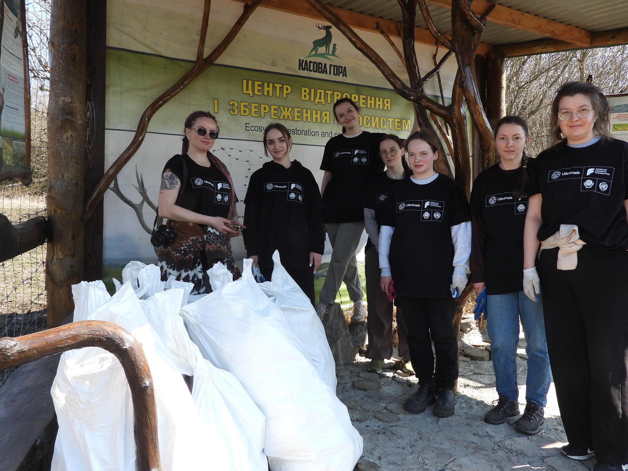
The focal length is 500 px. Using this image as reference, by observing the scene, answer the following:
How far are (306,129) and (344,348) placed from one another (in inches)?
82.0

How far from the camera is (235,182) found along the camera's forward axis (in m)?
4.48

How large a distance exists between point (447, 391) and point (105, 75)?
11.0 feet

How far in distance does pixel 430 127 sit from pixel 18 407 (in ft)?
9.60

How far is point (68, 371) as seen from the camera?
1.71 meters

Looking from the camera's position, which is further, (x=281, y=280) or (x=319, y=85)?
(x=319, y=85)

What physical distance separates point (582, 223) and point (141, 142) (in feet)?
10.5

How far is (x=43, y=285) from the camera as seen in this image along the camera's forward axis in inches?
238

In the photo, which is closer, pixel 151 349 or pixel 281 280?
pixel 151 349

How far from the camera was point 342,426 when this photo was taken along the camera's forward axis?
2.16m

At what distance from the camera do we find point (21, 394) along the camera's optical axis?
239 cm

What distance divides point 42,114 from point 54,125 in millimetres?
1262

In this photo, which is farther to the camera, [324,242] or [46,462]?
[324,242]

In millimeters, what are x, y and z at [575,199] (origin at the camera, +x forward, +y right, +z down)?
(2353, 1244, -171)

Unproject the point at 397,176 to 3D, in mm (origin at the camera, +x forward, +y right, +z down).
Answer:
(3630, 607, -428)

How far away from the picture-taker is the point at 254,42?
4.49m

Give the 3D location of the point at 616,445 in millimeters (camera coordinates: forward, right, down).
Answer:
(2327, 1418, 981)

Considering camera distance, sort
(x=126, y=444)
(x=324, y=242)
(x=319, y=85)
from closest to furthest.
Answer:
(x=126, y=444), (x=324, y=242), (x=319, y=85)

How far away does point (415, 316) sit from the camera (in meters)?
3.07

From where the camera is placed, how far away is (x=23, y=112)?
311cm

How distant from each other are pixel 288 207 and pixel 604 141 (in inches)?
75.4

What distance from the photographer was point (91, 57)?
12.5 feet

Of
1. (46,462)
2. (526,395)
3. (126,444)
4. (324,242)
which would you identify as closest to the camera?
(126,444)
